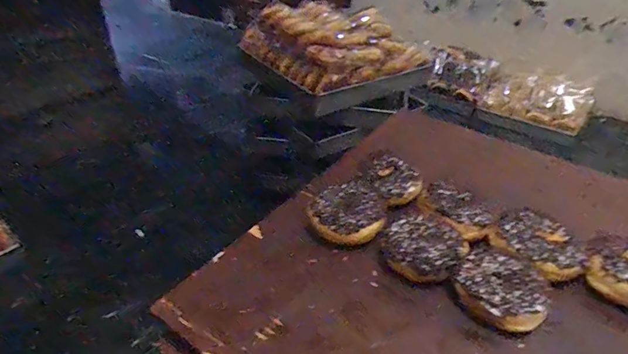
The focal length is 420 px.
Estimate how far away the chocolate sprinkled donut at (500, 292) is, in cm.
43.8
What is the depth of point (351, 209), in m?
0.52
